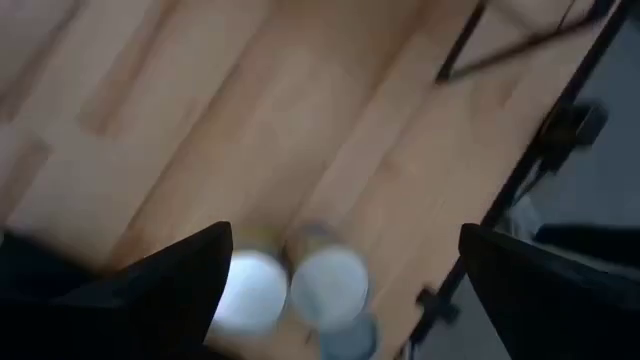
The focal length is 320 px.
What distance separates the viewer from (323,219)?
0.36 metres

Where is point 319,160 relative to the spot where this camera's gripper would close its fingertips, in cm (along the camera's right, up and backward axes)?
(-1.3, 4.4, -24.1)

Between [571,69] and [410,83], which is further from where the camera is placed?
[571,69]

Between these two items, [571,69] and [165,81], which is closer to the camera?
[165,81]

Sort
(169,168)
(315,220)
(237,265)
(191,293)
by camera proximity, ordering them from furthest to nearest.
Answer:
(315,220)
(169,168)
(237,265)
(191,293)

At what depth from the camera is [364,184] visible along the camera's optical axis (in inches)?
14.30

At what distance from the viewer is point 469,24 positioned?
0.37 meters

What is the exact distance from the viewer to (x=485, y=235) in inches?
3.72

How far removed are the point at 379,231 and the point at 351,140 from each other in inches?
4.27

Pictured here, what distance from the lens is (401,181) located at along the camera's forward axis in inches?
14.63

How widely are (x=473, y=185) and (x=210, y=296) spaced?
37.0 cm

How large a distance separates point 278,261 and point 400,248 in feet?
0.55

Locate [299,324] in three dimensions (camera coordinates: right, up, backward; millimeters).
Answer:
(-25, -158, -362)

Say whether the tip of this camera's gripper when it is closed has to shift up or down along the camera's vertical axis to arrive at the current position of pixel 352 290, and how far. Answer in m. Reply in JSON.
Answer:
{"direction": "down", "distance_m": 0.070}

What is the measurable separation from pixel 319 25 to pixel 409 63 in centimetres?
10.8

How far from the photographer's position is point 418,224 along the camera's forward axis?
380mm

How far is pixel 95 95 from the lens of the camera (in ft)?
1.00

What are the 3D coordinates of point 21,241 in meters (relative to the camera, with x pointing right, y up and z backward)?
(-0.278, -0.054, -0.296)

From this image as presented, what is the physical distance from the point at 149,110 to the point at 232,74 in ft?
0.29

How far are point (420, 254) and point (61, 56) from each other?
420mm

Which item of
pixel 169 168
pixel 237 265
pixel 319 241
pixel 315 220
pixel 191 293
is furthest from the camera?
pixel 315 220

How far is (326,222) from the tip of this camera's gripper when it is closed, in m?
0.25

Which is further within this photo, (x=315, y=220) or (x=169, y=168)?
(x=315, y=220)

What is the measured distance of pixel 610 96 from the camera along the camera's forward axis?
41.6 centimetres

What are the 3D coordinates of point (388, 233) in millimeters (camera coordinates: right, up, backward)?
(76, -58, -374)

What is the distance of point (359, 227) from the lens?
0.37 m

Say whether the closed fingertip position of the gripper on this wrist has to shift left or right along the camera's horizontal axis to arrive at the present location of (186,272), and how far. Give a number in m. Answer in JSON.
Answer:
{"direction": "left", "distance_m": 0.042}
